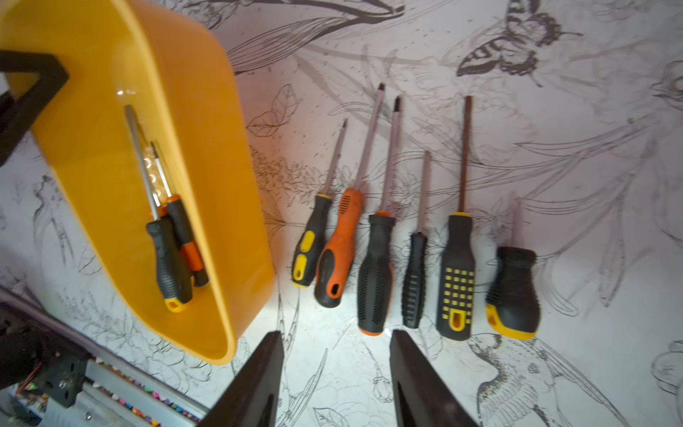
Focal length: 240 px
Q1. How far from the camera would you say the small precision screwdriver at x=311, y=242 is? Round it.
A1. About 22 cm.

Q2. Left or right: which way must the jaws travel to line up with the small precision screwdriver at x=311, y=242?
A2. Left.

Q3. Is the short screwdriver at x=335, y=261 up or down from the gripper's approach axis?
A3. Down.

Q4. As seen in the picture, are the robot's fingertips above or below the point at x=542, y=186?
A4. Below.

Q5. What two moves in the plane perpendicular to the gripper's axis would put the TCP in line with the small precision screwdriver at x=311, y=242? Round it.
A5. 2 cm to the left, then 4 cm down.

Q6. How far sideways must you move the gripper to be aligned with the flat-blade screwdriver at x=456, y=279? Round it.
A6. 9 cm to the right.

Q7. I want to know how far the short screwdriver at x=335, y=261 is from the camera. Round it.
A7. About 21 cm.

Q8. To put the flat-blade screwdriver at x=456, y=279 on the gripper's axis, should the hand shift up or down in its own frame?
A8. Down.

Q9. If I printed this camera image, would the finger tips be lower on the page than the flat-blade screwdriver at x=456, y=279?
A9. Yes.

